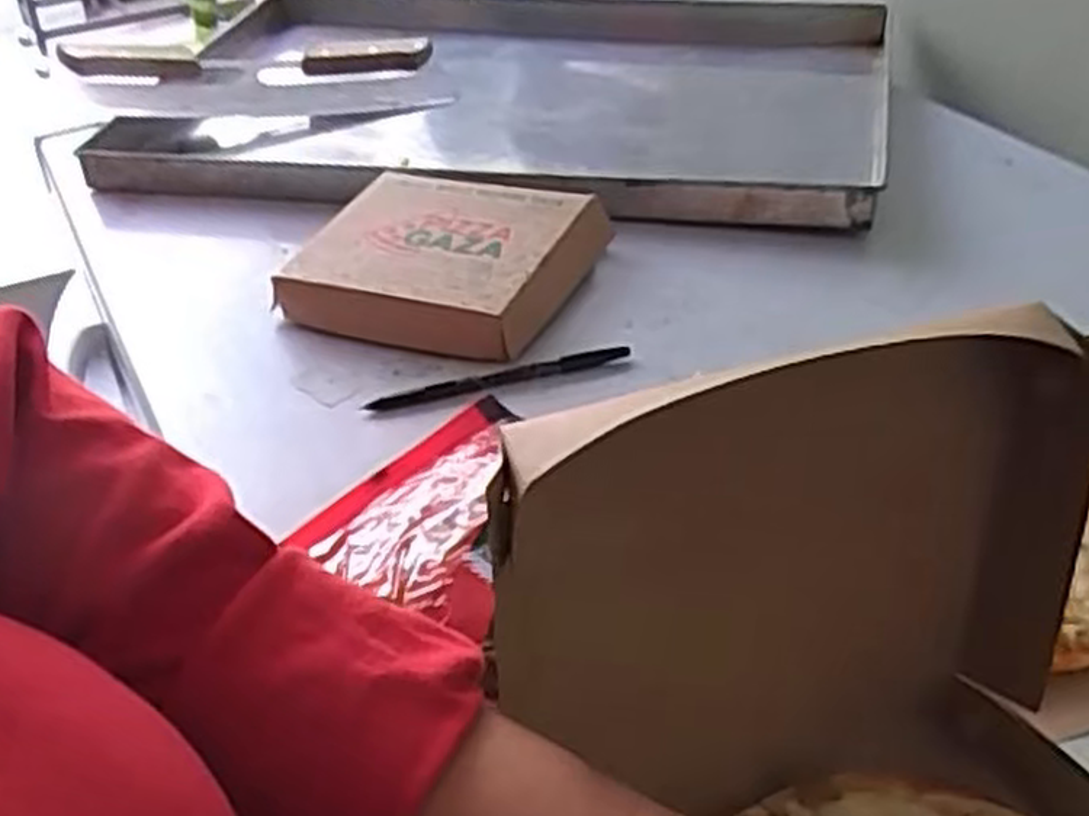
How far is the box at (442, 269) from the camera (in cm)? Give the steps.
Edges: (290, 257), (579, 289)
Real size ≈ 18.4 cm
Apparent size = √((579 − 290)² + (289 − 257)²) = 291 px
Focal length ≈ 1080 px
Distance from the camera = focal length × real size / apparent size = 1080 × 18.4 / 291 = 68.3 cm
